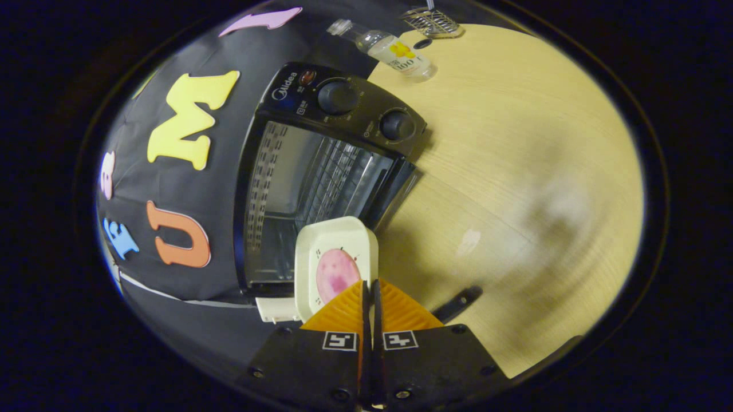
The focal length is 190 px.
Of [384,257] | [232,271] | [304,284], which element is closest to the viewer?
[304,284]

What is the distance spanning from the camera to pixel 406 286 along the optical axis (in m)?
0.224

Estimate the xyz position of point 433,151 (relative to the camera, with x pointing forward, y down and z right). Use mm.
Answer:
(210, -86, 84)

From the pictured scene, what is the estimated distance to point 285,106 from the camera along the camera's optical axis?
114 millimetres

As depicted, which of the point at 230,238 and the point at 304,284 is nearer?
the point at 304,284

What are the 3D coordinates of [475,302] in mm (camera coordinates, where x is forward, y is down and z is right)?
(146, 110, 115)

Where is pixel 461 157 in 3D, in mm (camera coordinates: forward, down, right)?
(180, -70, 106)

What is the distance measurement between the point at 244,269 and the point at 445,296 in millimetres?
261

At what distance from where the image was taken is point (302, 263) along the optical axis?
23.2 centimetres

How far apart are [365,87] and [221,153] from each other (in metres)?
0.489

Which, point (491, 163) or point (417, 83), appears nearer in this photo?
point (491, 163)

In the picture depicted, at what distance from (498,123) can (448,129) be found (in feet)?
0.223

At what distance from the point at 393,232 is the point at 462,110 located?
0.697 feet

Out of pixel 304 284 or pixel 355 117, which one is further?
pixel 304 284

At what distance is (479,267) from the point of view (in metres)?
0.152

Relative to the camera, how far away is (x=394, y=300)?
107mm

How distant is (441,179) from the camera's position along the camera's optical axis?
19.9 cm

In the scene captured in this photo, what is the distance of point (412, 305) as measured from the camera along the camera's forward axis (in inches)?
3.91

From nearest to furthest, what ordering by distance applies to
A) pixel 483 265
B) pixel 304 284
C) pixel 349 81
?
1. pixel 349 81
2. pixel 483 265
3. pixel 304 284

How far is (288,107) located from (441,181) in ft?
0.598

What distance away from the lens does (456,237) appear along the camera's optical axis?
0.178 metres

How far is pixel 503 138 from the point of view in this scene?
0.451 ft

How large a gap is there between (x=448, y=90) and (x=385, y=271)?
319mm
